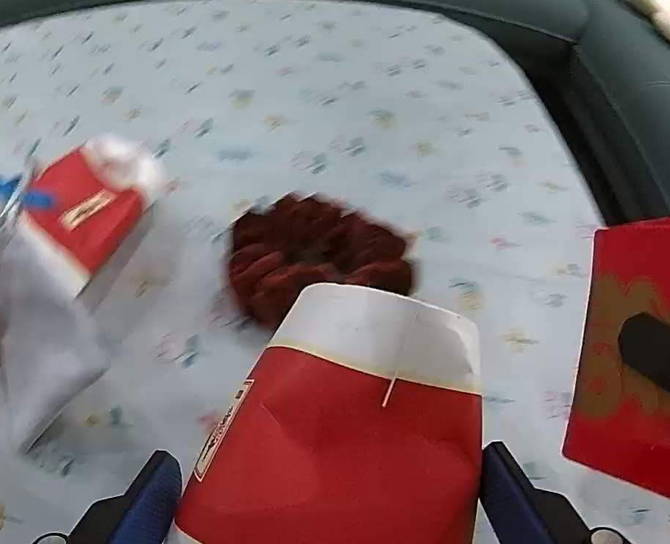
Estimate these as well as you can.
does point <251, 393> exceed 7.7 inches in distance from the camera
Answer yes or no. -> No.
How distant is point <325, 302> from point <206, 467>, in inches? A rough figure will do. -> 2
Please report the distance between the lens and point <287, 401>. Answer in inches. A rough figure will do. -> 4
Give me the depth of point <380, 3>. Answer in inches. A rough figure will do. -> 28
